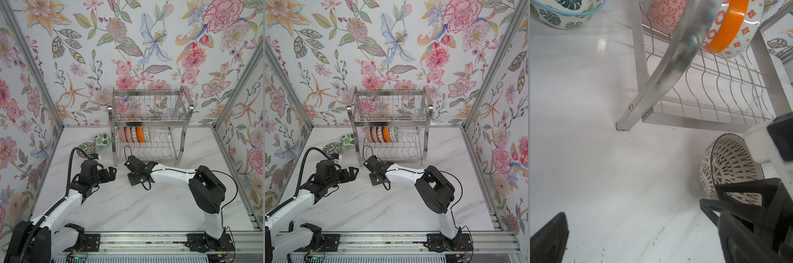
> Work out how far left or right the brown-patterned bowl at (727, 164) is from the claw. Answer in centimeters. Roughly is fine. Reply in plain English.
Approximately 14 centimetres right.
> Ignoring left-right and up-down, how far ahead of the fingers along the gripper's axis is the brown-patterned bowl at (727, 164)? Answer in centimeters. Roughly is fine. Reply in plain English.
14 centimetres or so.
